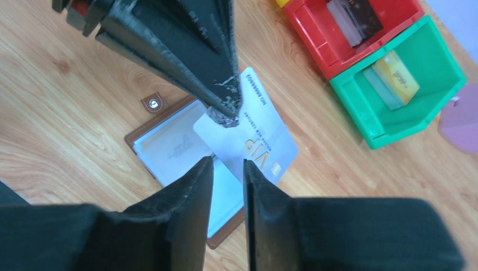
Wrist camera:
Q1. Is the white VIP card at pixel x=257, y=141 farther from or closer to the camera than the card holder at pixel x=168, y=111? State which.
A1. Closer

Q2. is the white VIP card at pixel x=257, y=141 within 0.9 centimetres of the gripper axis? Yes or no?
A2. No

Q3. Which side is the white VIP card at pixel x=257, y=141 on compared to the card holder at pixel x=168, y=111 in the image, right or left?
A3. Right

